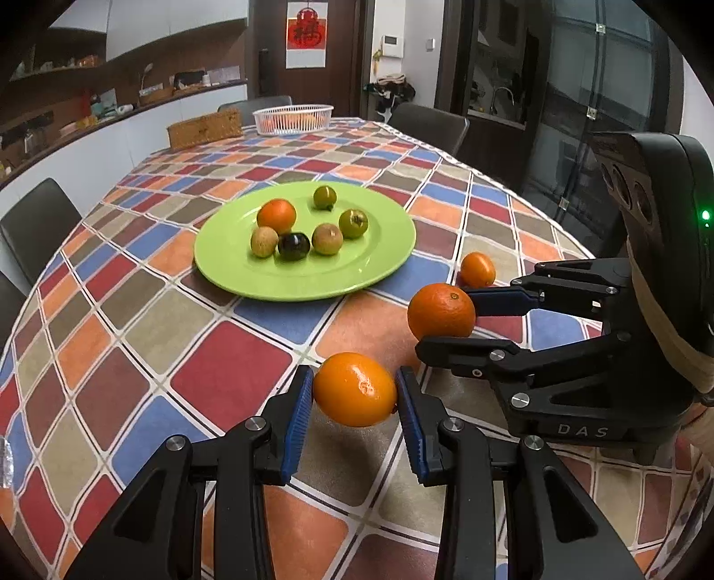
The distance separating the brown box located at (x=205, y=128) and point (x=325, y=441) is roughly 0.960 m.
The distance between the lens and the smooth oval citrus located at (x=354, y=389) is 0.108 m.
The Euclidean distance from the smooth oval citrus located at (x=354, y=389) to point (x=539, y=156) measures 1.558 m.
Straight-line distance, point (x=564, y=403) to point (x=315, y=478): 0.123 m.
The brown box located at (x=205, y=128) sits 0.666 m from the camera.
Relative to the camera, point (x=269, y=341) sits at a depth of 0.185 m.
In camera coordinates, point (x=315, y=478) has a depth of 0.123 m.
